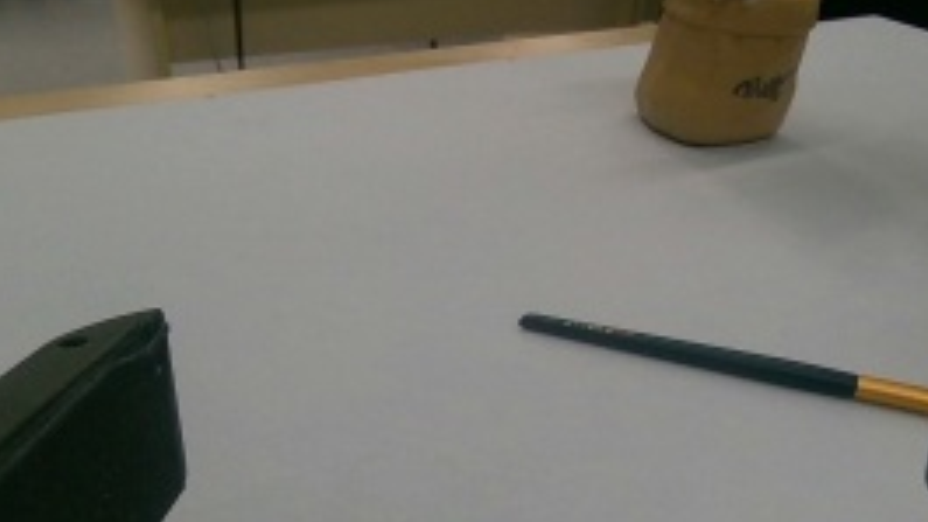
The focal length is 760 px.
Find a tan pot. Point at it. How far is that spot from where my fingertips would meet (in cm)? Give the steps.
Where the fingertips would meet: pixel (544, 343), depth ≈ 11.2 cm
Tan pot: pixel (716, 89), depth ≈ 38.8 cm
Ahead = object depth − fingertip depth = 38.8 − 11.2 = 27.6 cm
Right of the fingertips ≈ 11.3 cm
Down from the fingertips ≈ -12.5 cm
Total distance = √(ahead² + right² + down²) = √(27.6² + 11.3² + (-12.5)²) = 32.3 cm
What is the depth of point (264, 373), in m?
0.235
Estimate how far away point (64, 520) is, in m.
0.068
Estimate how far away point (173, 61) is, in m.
1.519
